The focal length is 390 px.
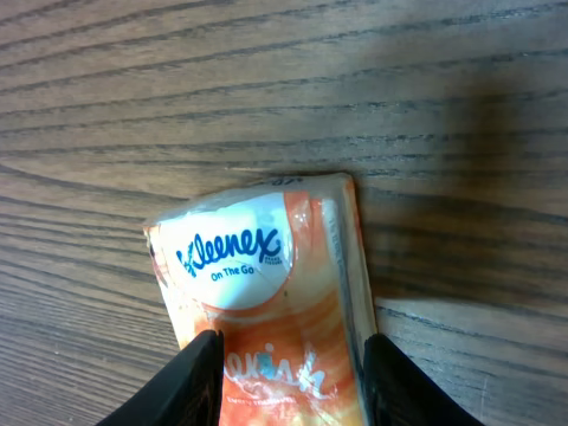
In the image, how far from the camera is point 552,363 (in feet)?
0.324

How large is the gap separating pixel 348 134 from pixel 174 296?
0.062 meters

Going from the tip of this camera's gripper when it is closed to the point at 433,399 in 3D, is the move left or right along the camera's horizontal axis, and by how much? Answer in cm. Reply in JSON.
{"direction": "right", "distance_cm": 2.1}

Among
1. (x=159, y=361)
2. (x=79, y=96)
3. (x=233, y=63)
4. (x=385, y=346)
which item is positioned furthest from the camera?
(x=159, y=361)

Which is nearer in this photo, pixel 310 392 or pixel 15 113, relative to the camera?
pixel 310 392

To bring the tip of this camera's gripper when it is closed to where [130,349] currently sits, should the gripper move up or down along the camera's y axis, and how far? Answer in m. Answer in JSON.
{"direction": "down", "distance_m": 0.020}

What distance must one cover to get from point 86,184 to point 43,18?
5.5cm

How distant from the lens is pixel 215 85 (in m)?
0.111

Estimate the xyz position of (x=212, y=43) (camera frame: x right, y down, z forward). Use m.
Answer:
(-0.020, -0.047, 0.107)

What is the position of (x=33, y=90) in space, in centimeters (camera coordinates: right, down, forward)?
(-8.7, -4.3, 13.5)

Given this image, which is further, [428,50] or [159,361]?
[159,361]

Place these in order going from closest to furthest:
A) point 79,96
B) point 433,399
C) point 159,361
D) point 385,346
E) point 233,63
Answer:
point 433,399 < point 385,346 < point 233,63 < point 79,96 < point 159,361

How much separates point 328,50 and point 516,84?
0.147 feet

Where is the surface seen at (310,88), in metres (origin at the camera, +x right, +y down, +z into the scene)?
(0.007, -0.033, 0.101)

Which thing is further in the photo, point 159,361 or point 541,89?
point 159,361

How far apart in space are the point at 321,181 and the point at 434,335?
0.056 metres

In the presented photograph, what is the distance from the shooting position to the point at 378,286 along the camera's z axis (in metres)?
0.110

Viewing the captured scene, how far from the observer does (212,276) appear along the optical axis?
0.307 feet

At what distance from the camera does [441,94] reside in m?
0.090

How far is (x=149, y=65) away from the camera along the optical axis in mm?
116

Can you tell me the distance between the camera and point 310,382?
0.304ft

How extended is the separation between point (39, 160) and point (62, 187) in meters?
0.013

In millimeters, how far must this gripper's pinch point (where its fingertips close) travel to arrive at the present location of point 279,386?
9

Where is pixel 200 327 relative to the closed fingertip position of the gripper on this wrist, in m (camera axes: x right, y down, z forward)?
(-0.024, -0.005, 0.004)

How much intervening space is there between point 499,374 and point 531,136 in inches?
2.58

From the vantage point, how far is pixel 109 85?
0.124 m

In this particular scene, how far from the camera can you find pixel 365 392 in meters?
0.093
